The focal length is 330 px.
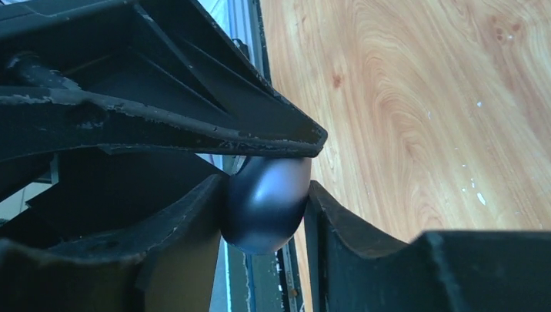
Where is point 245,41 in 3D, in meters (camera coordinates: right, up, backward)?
(-0.055, 0.205, -0.587)

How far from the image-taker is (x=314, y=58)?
0.418 metres

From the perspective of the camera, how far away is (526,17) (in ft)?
0.744

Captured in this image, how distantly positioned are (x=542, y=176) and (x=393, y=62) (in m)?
0.160

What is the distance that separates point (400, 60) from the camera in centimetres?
30.9

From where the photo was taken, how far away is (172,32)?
123mm

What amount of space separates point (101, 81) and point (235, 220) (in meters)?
0.064

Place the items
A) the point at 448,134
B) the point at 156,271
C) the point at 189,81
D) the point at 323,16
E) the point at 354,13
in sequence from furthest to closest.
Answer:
the point at 323,16, the point at 354,13, the point at 448,134, the point at 189,81, the point at 156,271

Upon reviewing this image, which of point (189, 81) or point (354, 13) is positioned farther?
point (354, 13)

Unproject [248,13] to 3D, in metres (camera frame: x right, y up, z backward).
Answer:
(-0.050, 0.263, -0.600)

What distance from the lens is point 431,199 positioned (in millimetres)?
264

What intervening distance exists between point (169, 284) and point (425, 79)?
27.3cm

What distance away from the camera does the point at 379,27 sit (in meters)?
0.335

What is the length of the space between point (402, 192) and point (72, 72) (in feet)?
0.856

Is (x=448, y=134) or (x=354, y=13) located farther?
(x=354, y=13)

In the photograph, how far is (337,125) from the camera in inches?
14.37

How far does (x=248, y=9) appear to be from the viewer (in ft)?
1.965

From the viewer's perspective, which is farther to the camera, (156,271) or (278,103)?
(278,103)

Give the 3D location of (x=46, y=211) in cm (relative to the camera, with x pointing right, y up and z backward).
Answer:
(-8.5, -2.1, -12.3)

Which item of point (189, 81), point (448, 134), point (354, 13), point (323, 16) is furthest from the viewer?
point (323, 16)

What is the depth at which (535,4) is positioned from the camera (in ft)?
0.732

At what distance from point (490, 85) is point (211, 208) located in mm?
227

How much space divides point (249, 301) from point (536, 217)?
342 mm
